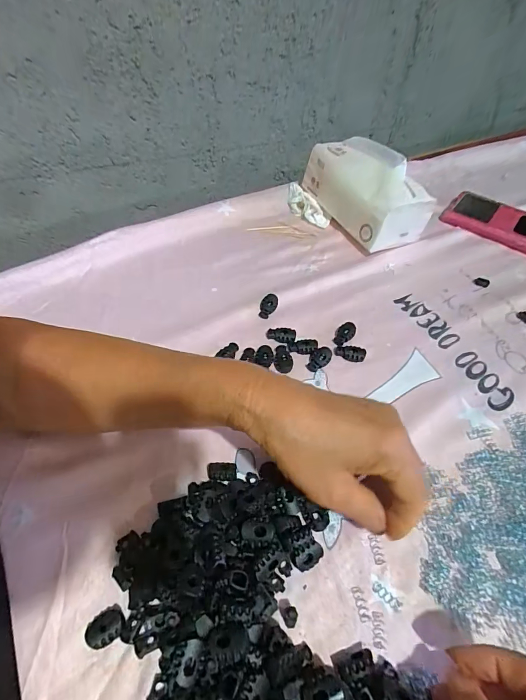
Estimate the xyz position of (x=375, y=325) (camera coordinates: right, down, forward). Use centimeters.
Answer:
(12.0, -2.7, 40.0)

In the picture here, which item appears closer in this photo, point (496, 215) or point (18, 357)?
point (18, 357)

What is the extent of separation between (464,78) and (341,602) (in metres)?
1.111

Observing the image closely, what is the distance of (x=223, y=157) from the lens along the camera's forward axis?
29.95 inches

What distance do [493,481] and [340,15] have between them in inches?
31.41

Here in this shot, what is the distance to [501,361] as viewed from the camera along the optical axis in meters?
0.380

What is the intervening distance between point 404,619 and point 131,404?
0.229 metres

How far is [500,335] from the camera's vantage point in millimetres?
401

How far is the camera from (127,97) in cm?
62.4

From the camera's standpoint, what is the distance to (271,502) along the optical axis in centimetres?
27.5

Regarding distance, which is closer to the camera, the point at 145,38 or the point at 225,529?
the point at 225,529

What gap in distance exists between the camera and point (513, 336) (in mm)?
401

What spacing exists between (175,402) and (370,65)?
0.845 metres

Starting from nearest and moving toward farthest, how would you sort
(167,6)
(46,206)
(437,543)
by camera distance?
1. (437,543)
2. (167,6)
3. (46,206)

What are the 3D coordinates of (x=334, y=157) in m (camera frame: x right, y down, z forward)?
(0.093, -0.252, 0.489)

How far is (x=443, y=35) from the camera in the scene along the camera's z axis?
0.783 meters

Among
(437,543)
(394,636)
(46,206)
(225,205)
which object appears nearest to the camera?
(394,636)

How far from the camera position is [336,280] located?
17.30 inches

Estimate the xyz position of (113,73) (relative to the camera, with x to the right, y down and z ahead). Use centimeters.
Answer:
(-24.1, -44.7, 60.4)

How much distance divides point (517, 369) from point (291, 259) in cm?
27.2

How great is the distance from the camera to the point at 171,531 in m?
0.257

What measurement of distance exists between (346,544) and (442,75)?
1.035 metres
